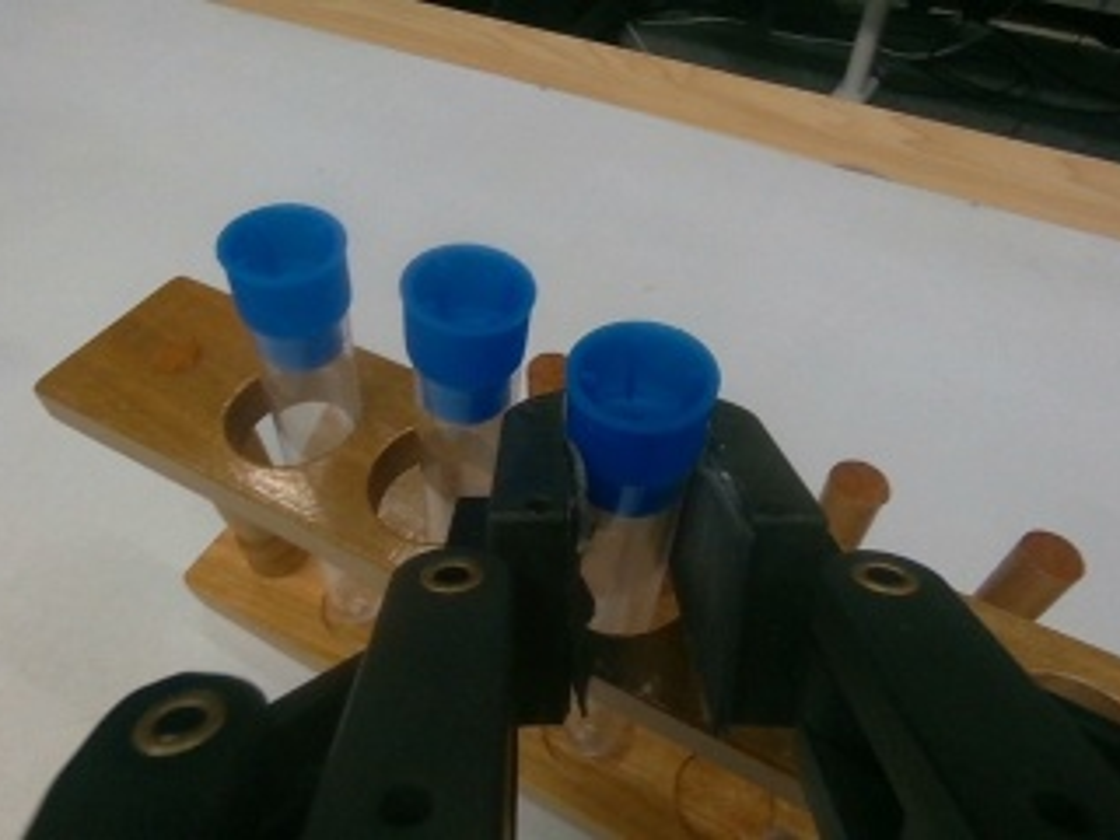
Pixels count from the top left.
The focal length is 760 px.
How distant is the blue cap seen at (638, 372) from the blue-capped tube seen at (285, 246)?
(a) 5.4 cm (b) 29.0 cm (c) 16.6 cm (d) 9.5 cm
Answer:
a
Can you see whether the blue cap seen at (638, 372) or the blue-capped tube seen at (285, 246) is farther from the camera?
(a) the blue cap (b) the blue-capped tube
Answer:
b
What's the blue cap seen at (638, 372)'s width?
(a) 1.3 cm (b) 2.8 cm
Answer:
a
